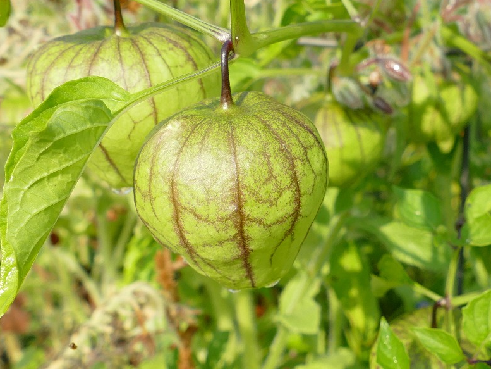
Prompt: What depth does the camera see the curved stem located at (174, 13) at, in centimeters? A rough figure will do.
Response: Estimated at 19 centimeters.

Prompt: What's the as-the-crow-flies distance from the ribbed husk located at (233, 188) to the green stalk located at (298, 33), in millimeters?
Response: Somewhere around 47 millimeters.

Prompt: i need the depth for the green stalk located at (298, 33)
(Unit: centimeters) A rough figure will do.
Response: About 20 centimeters from the camera.

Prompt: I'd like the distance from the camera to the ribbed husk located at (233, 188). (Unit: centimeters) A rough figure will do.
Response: 18 centimeters.

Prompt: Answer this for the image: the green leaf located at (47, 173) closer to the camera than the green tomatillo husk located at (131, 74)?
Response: yes

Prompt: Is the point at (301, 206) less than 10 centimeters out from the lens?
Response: no

